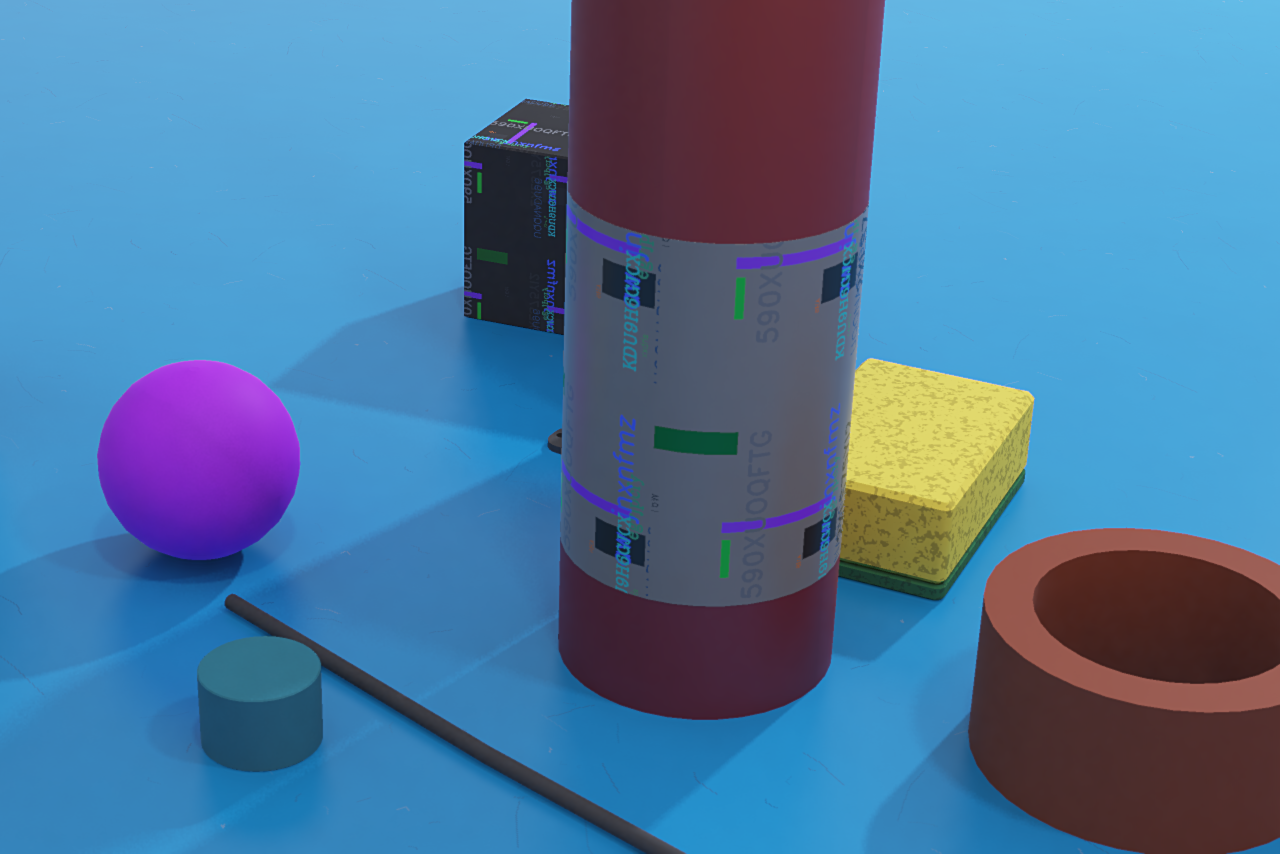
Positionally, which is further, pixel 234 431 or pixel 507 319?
pixel 507 319

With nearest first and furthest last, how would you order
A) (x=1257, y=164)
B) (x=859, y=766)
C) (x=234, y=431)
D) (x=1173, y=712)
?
(x=1173, y=712) → (x=859, y=766) → (x=234, y=431) → (x=1257, y=164)

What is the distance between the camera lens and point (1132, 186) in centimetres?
114.3

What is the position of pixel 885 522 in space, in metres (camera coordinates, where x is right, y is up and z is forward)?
(0.081, -0.032, 0.764)

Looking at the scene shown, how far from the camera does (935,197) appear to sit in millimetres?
1119

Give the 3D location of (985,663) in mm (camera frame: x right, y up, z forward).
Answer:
(101, -69, 671)

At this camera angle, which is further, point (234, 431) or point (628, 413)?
point (234, 431)

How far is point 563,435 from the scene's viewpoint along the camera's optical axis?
0.698 m

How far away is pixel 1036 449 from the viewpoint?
0.874 m

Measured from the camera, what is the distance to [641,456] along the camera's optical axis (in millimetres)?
666

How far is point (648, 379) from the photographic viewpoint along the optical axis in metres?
0.654

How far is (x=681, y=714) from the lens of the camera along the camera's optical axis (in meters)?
0.699

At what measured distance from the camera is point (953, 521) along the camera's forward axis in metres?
0.758

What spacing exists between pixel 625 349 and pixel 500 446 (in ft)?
0.703

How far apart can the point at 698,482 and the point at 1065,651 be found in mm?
114

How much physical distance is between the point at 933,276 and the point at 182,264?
1.090 feet

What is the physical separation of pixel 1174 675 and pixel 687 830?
174 mm
